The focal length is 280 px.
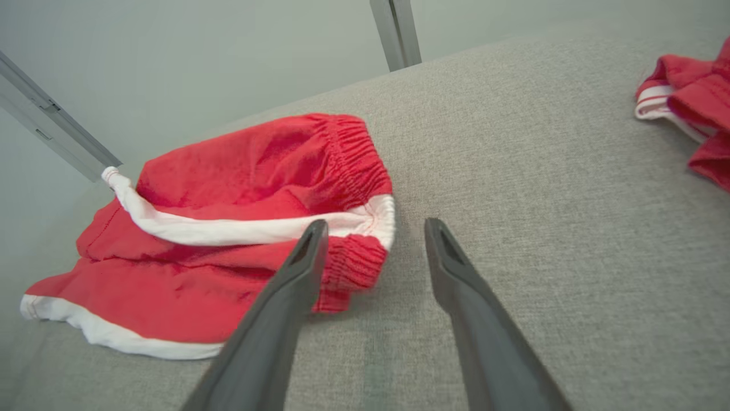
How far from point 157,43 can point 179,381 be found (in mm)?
795

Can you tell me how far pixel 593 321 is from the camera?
10.5cm

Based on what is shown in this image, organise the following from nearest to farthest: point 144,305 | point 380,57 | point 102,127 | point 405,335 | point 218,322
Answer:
point 405,335 → point 218,322 → point 144,305 → point 380,57 → point 102,127

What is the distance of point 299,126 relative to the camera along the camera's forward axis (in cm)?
14.5

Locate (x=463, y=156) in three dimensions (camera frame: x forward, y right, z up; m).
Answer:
(0.185, 0.065, 0.031)

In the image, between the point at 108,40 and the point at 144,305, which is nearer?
the point at 144,305

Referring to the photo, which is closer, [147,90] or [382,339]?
[382,339]

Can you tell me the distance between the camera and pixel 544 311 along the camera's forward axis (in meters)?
0.113

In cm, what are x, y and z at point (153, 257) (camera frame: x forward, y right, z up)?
(20.2, -15.5, -4.0)

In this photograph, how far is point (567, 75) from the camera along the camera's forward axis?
21.1cm

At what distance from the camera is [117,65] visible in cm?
69.9

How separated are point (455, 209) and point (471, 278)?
8.5 cm

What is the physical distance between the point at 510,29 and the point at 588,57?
1.338 ft

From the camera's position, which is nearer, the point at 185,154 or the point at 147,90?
the point at 185,154

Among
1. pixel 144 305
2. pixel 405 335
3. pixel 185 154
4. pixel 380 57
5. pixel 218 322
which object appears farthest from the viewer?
pixel 380 57

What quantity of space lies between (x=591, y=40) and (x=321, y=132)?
267mm

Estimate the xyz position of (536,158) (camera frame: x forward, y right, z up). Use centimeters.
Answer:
(16.4, 10.1, 2.6)

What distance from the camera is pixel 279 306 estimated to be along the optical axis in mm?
73

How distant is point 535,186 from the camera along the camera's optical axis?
15.2 centimetres

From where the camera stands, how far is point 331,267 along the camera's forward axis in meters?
0.117

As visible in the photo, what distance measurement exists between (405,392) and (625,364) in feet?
0.262

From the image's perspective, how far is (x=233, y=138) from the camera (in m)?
0.181

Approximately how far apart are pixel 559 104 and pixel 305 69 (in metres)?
0.596
